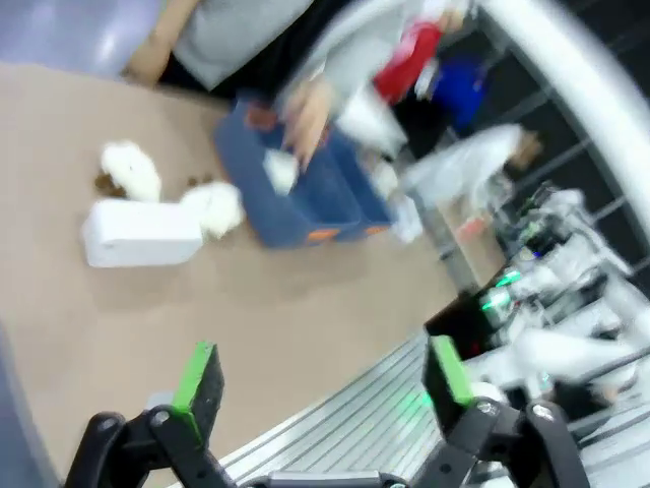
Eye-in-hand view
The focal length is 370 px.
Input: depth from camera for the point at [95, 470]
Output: About 6.8cm
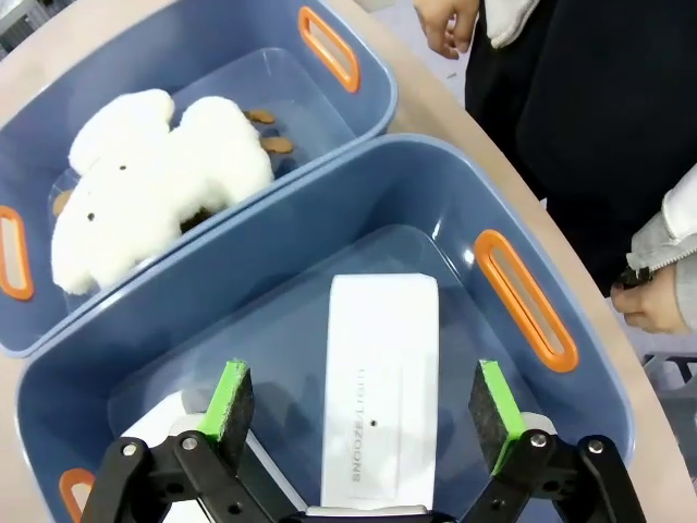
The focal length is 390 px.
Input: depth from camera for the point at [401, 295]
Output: About 17.1cm
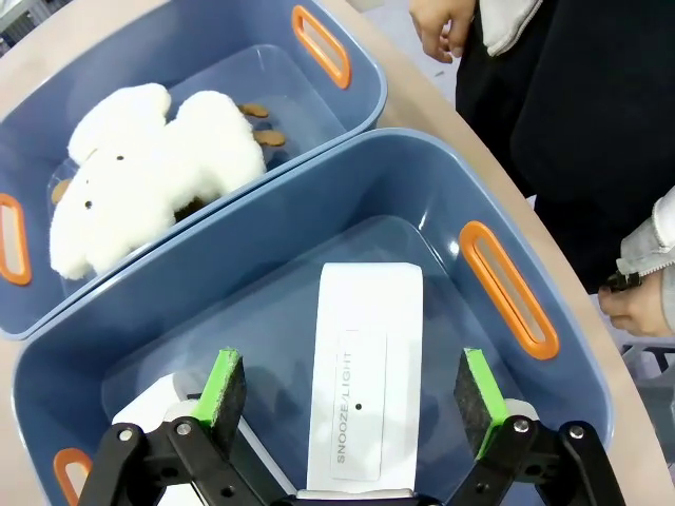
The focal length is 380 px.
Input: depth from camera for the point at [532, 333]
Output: About 17.8cm
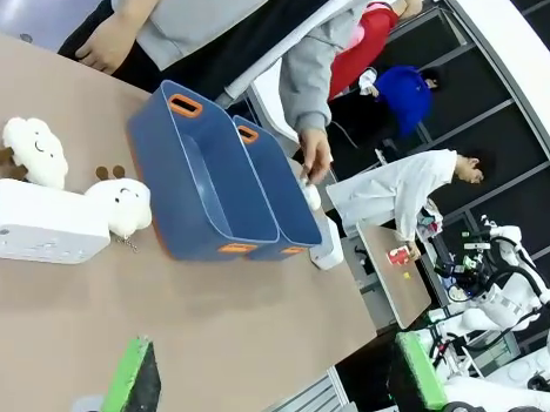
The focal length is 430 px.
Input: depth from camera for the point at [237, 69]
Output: About 92.5cm
